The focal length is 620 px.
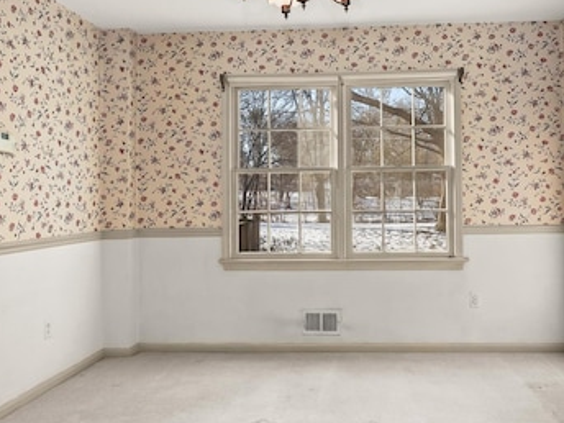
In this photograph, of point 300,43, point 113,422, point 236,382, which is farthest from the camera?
point 300,43

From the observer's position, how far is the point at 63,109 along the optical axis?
183 inches

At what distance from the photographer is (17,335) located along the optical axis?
399 cm

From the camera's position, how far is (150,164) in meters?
5.32

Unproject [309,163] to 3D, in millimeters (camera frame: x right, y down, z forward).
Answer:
(236, -411, 5217)

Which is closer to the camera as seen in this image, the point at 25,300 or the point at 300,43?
the point at 25,300

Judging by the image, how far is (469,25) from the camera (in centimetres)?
492

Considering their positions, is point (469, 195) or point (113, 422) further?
point (469, 195)

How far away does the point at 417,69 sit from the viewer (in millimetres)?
4983

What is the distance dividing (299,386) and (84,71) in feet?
9.60

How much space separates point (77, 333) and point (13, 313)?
0.86m

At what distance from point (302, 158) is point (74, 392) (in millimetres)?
2456

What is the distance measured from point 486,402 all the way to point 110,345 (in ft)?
9.97

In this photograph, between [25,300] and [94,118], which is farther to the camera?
[94,118]

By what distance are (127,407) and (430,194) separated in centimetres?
282

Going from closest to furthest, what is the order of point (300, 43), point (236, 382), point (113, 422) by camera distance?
point (113, 422)
point (236, 382)
point (300, 43)

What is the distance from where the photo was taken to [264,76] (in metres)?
5.14

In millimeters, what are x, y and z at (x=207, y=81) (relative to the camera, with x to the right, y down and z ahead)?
(-617, -1097, 5223)

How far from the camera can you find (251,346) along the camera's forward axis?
5175mm

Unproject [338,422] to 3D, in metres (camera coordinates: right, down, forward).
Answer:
(0.32, 1.17, 3.45)

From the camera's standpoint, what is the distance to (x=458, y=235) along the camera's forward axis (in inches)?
195

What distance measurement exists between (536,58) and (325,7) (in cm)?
181

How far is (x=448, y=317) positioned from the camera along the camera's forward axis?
16.3 feet
